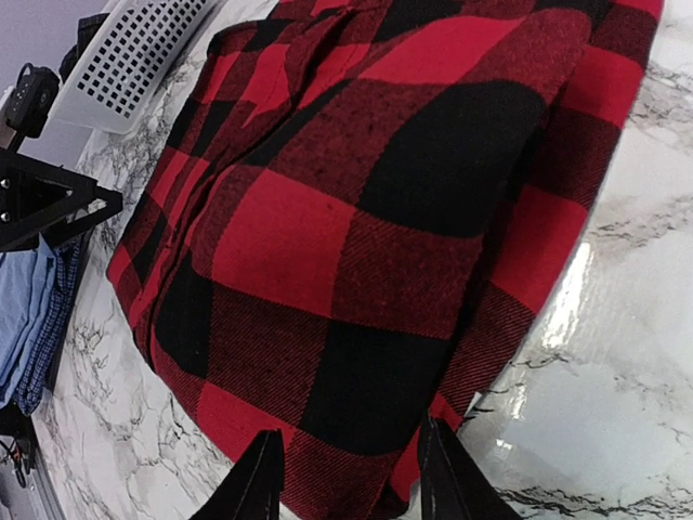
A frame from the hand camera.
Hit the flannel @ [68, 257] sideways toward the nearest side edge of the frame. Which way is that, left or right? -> left
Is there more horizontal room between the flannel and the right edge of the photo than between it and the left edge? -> yes
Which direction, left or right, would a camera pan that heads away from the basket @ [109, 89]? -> right
